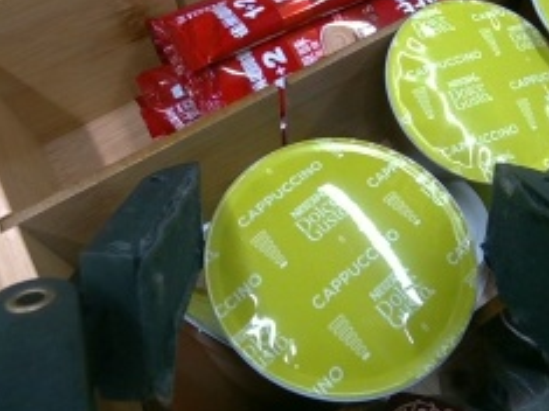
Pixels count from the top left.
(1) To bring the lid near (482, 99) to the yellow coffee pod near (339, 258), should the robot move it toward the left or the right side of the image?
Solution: Left.
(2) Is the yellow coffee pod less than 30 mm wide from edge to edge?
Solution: No.
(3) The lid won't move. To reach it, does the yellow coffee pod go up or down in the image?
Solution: Up.
